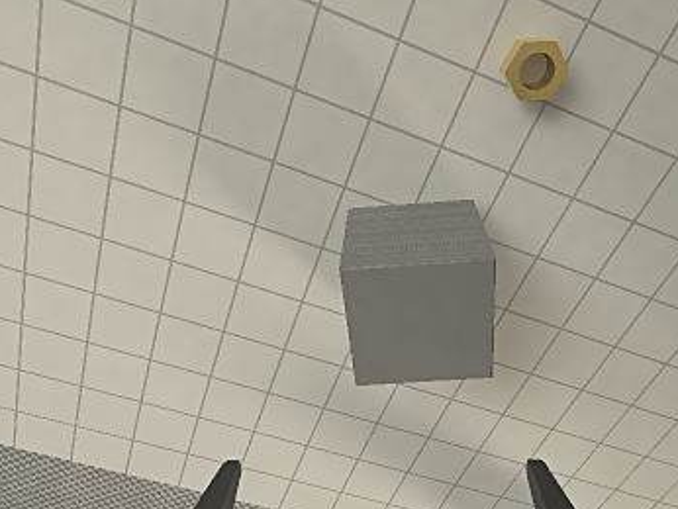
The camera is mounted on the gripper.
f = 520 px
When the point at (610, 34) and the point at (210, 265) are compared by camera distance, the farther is the point at (210, 265).
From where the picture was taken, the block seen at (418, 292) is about 17.3 centimeters away.
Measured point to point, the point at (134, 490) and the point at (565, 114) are 192.9 centimeters apart.
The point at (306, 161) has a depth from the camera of 20.8 centimeters.
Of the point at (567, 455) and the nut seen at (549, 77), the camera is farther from the point at (567, 455).
